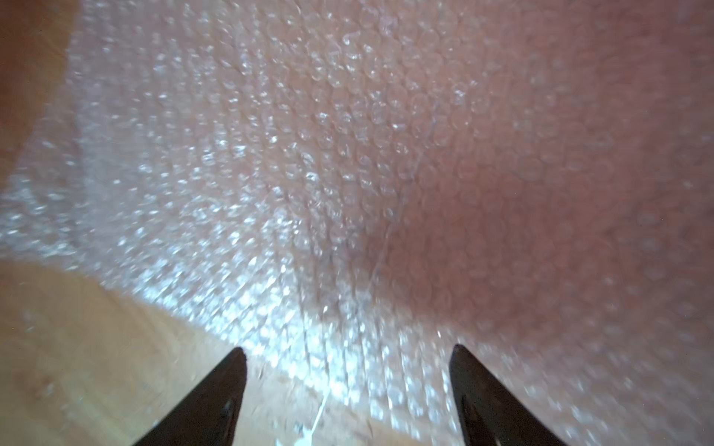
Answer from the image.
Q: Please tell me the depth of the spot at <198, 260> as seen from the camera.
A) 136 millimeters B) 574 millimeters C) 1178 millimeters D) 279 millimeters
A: A
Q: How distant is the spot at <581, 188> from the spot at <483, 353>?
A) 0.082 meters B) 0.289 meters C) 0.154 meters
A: A
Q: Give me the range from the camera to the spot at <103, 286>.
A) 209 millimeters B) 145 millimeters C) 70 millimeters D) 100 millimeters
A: B
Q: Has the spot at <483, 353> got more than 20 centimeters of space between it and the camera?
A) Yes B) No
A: B
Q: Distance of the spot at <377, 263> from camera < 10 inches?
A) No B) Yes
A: B
